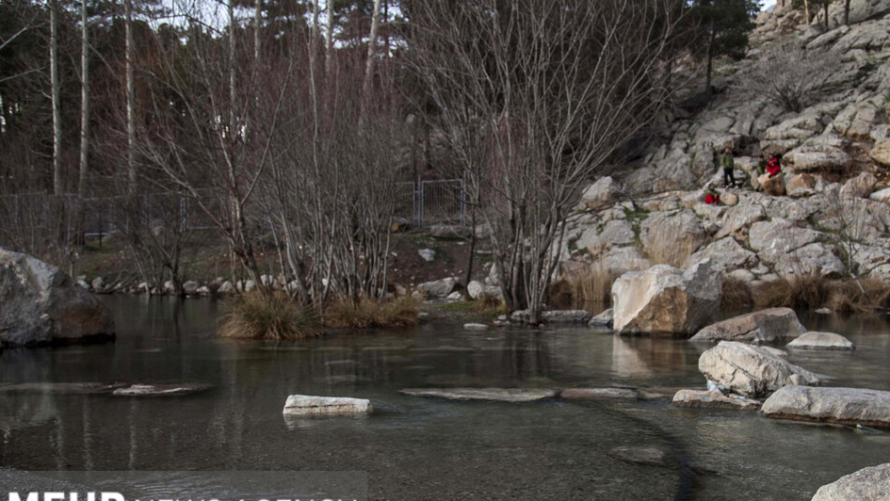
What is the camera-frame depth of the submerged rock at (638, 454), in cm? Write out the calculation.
Edge pixels: (610, 452), (667, 457)
True size across the view ≈ 36.2 cm
Apparent size = √((667 - 610)² + (457 - 452)²) = 57 px
Focal length ≈ 710 px
Depth = focal length · true size / apparent size = 710 · 36.2 / 57 = 450.9 cm
